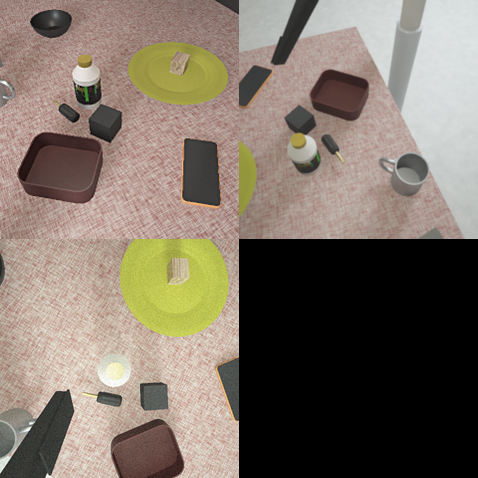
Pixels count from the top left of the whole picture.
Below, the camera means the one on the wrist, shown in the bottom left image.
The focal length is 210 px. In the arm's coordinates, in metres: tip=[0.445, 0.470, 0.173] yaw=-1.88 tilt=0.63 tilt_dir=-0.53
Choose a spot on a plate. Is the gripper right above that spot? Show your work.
Plate: pixel (174, 300)
Where the gripper would land if lowered straight down: (123, 372)
Offset right in the image ≈ 0.121 m
Offset up in the image ≈ 0.167 m
Image right, in the arm's axes = (cos(yaw), sin(yaw)) = (cos(-1.88), sin(-1.88)) = (-0.304, -0.953)
Image up, in the arm's axes = (-sin(yaw), cos(yaw)) = (0.953, -0.304)
Move = offset right × image right + offset up × image up = 0.121 × (-0.304, -0.953) + 0.167 × (0.953, -0.304) = (0.122, -0.166) m
New position = tip + move = (0.445, 0.470) + (0.122, -0.166) = (0.567, 0.304) m
Length of the move = √(0.122² + (-0.166)²) = 0.206 m
Lined up (within 0.02 m)? 0.206 ≥ 0.02, so no
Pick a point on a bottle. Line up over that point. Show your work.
Bottle: pixel (114, 369)
Where the gripper would land if lowered straight down: (123, 372)
Offset right in the image ≈ -0.016 m
Offset up in the image ≈ 0.005 m
Image right, in the arm's axes = (cos(yaw), sin(yaw)) = (cos(-1.88), sin(-1.88)) = (-0.304, -0.953)
Image up, in the arm's axes = (-sin(yaw), cos(yaw)) = (0.953, -0.304)
Move = offset right × image right + offset up × image up = -0.016 × (-0.304, -0.953) + 0.005 × (0.953, -0.304) = (0.010, 0.014) m
New position = tip + move = (0.445, 0.470) + (0.010, 0.014) = (0.455, 0.484) m
Length of the move = √(0.010² + 0.014²) = 0.017 m
Lined up already (within 0.02 m)? 0.017 < 0.02, so yes
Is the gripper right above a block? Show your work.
Block: pixel (177, 270)
Where the gripper would land if lowered straight down: (123, 372)
Offset right in the image ≈ 0.115 m
Offset up in the image ≈ 0.218 m
Image right, in the arm's axes = (cos(yaw), sin(yaw)) = (cos(-1.88), sin(-1.88)) = (-0.304, -0.953)
Image up, in the arm's axes = (-sin(yaw), cos(yaw)) = (0.953, -0.304)
Move = offset right × image right + offset up × image up = 0.115 × (-0.304, -0.953) + 0.218 × (0.953, -0.304) = (0.173, -0.176) m
New position = tip + move = (0.445, 0.470) + (0.173, -0.176) = (0.618, 0.294) m
Length of the move = √(0.173² + (-0.176)²) = 0.247 m
Lined up (within 0.02 m)? 0.247 ≥ 0.02, so no
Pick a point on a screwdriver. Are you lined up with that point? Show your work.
Screwdriver: pixel (106, 398)
Where the gripper would land if lowered straight down: (123, 372)
Offset right in the image ≈ -0.029 m
Offset up in the image ≈ -0.061 m
Image right, in the arm's axes = (cos(yaw), sin(yaw)) = (cos(-1.88), sin(-1.88)) = (-0.304, -0.953)
Image up, in the arm's axes = (-sin(yaw), cos(yaw)) = (0.953, -0.304)
Move = offset right × image right + offset up × image up = -0.029 × (-0.304, -0.953) + (-0.061) × (0.953, -0.304) = (-0.049, 0.046) m
New position = tip + move = (0.445, 0.470) + (-0.049, 0.046) = (0.396, 0.516) m
Length of the move = √((-0.049)² + 0.046²) = 0.067 m
Lined up (within 0.02 m)? 0.067 ≥ 0.02, so no
